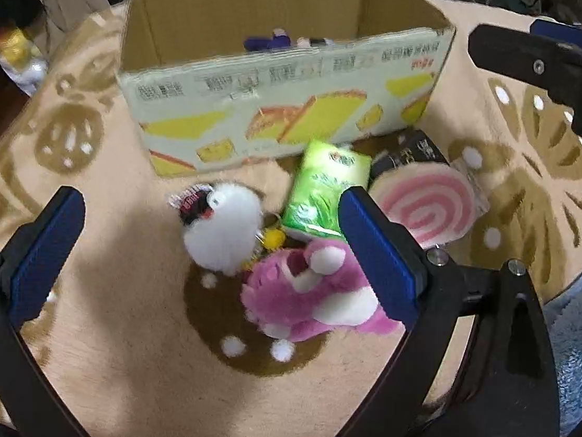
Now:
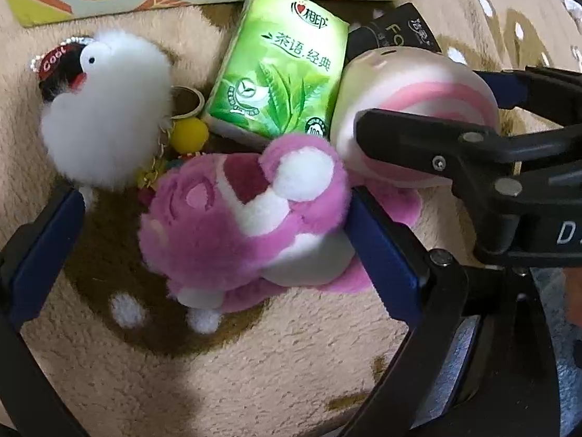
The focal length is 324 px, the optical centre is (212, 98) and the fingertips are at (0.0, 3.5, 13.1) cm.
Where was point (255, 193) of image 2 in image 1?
[300, 270]
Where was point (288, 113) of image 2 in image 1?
[329, 220]
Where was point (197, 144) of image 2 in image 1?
[278, 244]
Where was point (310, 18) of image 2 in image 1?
[342, 160]
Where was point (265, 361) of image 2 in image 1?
[322, 383]
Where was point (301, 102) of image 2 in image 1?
[337, 213]
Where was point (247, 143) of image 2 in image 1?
[304, 240]
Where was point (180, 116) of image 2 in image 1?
[267, 229]
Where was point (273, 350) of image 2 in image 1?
[328, 375]
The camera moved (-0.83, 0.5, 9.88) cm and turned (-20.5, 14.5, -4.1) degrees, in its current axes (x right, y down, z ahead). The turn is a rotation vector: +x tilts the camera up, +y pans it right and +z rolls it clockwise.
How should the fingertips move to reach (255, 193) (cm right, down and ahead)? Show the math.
Same point in image 1: (300, 270)
Lens distortion: too large to triangulate
Depth by eye ≈ 8.9 cm
Right of the camera = (x - centre x) · depth / focal length = (255 - 212) · 8.9 / 324 = 1.2 cm
Down from the camera = (y - centre y) · depth / focal length = (193 - 98) · 8.9 / 324 = 2.6 cm
From the fingertips = (right, down, depth) - fingertips = (1.2, 2.6, 8.9) - (0.0, 3.5, 13.1) = (1.2, -0.9, -4.2) cm
Between the fingers? no
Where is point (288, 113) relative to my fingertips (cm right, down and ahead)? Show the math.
Same point in image 1: (329, 220)
Lens distortion: too large to triangulate
Depth by eye ≈ 12.2 cm
Right of the camera = (x - centre x) · depth / focal length = (288 - 212) · 12.2 / 324 = 2.9 cm
Down from the camera = (y - centre y) · depth / focal length = (113 - 98) · 12.2 / 324 = 0.6 cm
From the fingertips = (right, down, depth) - fingertips = (2.9, 0.6, 12.2) - (0.0, 3.5, 13.1) = (2.9, -2.9, -0.9) cm
Between the fingers? no
